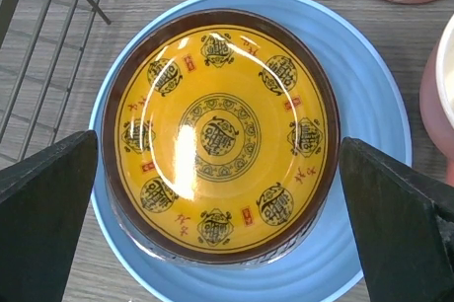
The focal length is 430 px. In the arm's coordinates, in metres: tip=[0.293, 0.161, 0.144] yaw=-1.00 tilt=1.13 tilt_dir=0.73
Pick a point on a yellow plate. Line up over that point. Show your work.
Yellow plate: pixel (222, 135)
Going straight down, the gripper lands at: (277, 166)
Error right in the picture ≈ -0.034 m
Error up in the picture ≈ 0.019 m
Picture right, in the arm's axes = (cos(yaw), sin(yaw)) = (cos(-1.00), sin(-1.00)) = (0.540, -0.841)
Picture up, in the arm's axes = (-sin(yaw), cos(yaw)) = (0.841, 0.540)
Move = error right * picture right + error up * picture up = -0.034 * (0.540, -0.841) + 0.019 * (0.841, 0.540) = (-0.002, 0.039) m
Goal = tip + move = (0.293, 0.161) + (-0.002, 0.039) = (0.291, 0.200) m
Distance to move = sqrt((-0.002)^2 + 0.039^2) = 0.039 m
Lined up before moving (within 0.02 m)? 0.039 >= 0.02, so no
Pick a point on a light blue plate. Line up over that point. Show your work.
Light blue plate: pixel (271, 293)
Going straight down, the gripper lands at: (277, 166)
Error right in the picture ≈ -0.005 m
Error up in the picture ≈ -0.071 m
Picture right, in the arm's axes = (cos(yaw), sin(yaw)) = (cos(-1.00), sin(-1.00)) = (0.540, -0.841)
Picture up, in the arm's axes = (-sin(yaw), cos(yaw)) = (0.841, 0.540)
Move = error right * picture right + error up * picture up = -0.005 * (0.540, -0.841) + (-0.071) * (0.841, 0.540) = (-0.062, -0.034) m
Goal = tip + move = (0.293, 0.161) + (-0.062, -0.034) = (0.231, 0.127) m
Distance to move = sqrt((-0.062)^2 + (-0.034)^2) = 0.071 m
Lined up before moving (within 0.02 m)? 0.071 >= 0.02, so no
